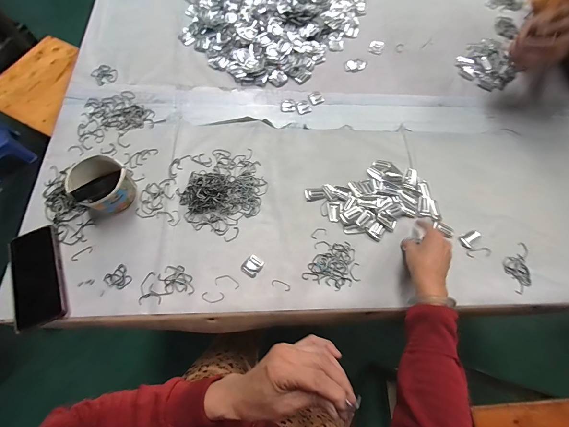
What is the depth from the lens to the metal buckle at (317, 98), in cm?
66.0
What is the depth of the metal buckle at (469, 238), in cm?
54.8
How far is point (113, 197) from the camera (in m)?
0.470
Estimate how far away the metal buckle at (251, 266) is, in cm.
51.1
